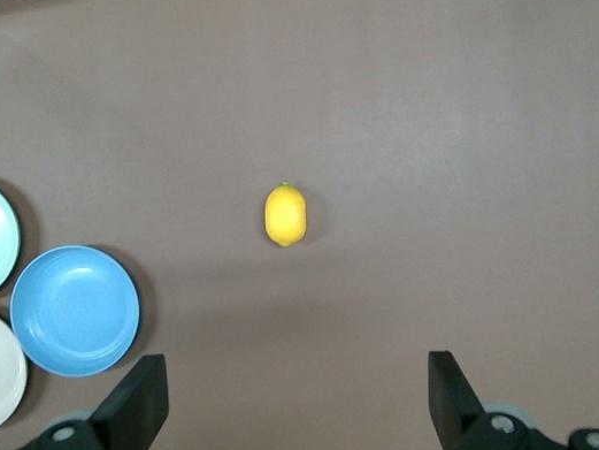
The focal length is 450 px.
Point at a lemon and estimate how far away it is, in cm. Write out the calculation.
Position in the image: (285, 220)
Edge pixels: (283, 182), (286, 245)
Apparent span = √((286 - 283)² + (245 - 182)²) = 63 px
True span ≈ 9.1 cm
Distance from the camera = focal length · true span / apparent span = 450 · 9.1 / 63 = 65.0 cm
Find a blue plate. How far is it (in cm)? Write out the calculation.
Position in the image: (74, 298)
Edge pixels: (74, 246), (74, 376)
Apparent span = 376 - 246 = 130 px
True span ≈ 20.1 cm
Distance from the camera = focal length · true span / apparent span = 450 · 20.1 / 130 = 69.6 cm
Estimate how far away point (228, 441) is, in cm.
68.9
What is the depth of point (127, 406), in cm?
11.9
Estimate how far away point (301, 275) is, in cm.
68.1
